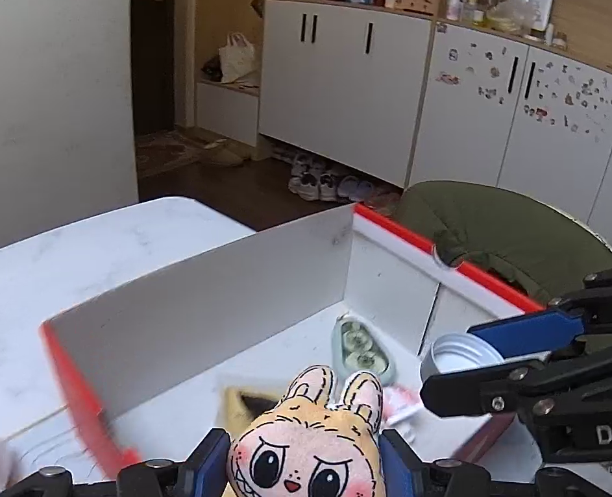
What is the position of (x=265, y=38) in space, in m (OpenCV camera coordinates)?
(-0.209, -1.130, 2.430)

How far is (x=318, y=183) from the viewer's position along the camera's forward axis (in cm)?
240.2

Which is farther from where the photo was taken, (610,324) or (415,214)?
(415,214)

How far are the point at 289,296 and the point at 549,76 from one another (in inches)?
62.73

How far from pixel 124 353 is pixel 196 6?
2953 millimetres

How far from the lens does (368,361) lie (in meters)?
0.380

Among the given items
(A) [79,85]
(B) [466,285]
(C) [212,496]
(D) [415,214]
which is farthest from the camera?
(A) [79,85]

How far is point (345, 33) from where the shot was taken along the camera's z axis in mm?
2090

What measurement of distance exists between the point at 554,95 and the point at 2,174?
1761 mm

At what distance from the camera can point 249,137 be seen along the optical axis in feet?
9.173

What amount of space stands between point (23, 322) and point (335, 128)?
2070 mm

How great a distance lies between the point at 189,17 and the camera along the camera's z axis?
2746 mm

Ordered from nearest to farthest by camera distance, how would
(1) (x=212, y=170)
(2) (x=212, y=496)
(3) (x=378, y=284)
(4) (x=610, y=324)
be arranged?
(2) (x=212, y=496), (4) (x=610, y=324), (3) (x=378, y=284), (1) (x=212, y=170)

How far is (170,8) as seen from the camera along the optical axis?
2763mm

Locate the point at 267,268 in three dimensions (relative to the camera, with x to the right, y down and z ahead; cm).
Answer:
(-3.0, 1.6, 37.8)

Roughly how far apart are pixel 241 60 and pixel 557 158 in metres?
1.892

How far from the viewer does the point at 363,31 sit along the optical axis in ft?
6.640

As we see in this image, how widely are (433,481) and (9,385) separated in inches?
14.61

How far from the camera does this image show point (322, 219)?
39.8cm

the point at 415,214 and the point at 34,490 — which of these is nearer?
the point at 34,490

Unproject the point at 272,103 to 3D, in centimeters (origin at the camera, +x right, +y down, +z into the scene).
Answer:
(-17.9, -79.0, 255.7)

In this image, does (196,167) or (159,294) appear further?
(196,167)

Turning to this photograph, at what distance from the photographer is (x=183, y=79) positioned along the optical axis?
9.781 feet
